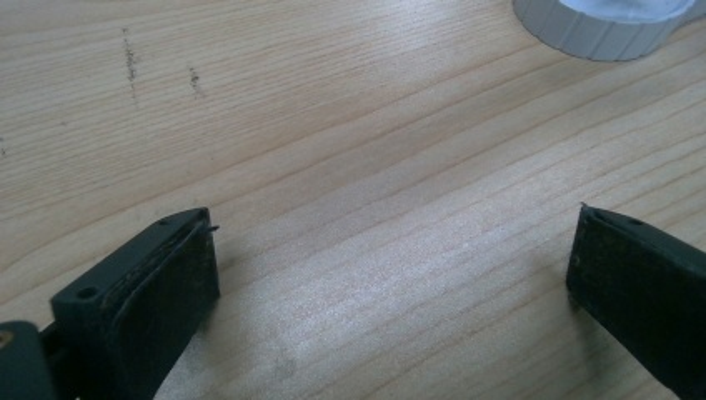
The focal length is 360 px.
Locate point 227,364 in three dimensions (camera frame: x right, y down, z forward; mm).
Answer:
(-31, 40, 88)

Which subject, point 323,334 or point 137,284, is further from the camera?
point 323,334

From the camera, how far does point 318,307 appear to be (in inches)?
3.69

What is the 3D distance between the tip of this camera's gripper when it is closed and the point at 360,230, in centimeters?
1.3

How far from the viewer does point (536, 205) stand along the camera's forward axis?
106mm

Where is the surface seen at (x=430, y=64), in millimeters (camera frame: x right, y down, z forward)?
(28, -50, 132)

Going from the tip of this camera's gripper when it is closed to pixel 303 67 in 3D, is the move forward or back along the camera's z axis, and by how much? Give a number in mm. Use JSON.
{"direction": "forward", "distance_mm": 18}

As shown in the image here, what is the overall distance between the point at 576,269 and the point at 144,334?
0.09 m

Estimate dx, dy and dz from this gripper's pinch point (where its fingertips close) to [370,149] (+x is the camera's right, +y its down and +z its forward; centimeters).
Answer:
(-0.4, -2.4, 0.2)

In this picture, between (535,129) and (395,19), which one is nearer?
(535,129)

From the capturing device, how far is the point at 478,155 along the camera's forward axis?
0.11m

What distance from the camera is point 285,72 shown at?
0.428ft

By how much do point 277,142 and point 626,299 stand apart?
99 millimetres

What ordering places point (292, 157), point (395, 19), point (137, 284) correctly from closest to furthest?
point (137, 284), point (292, 157), point (395, 19)

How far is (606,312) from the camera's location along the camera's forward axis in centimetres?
7.5

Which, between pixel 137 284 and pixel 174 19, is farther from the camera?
pixel 174 19

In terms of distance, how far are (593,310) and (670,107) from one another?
88 mm

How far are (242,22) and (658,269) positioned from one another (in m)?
0.15

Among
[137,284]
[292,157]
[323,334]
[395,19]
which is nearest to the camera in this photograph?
[137,284]

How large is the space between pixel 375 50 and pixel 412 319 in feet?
0.32

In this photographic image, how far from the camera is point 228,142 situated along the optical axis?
11.7cm

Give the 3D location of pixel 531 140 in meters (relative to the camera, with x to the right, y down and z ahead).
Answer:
(0.058, -0.019, 0.116)

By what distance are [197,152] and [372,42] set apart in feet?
0.25

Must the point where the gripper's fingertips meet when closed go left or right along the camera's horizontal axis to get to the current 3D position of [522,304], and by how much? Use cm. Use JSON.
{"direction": "right", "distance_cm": 3.4}

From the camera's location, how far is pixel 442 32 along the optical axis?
13.9cm

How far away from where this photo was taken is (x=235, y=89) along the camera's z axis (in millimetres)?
127

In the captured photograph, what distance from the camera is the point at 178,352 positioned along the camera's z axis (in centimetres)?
7.2
